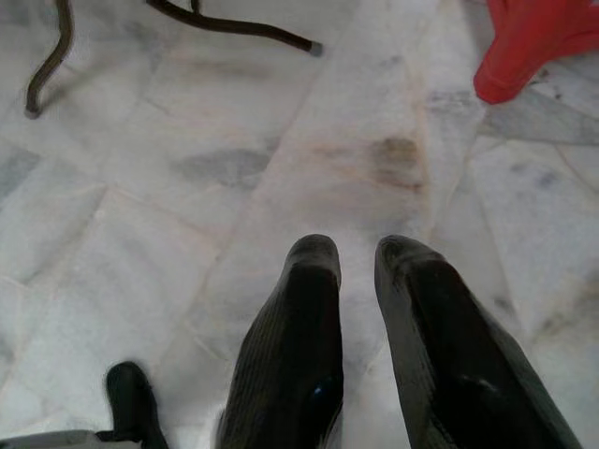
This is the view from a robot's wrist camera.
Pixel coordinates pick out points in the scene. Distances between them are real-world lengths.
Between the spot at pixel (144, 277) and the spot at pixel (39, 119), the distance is 18 inches.
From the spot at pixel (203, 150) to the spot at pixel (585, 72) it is 29 inches.
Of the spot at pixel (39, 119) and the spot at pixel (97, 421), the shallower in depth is the spot at pixel (97, 421).
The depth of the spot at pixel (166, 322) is 27 inches.
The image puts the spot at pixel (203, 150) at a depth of 29 inches.
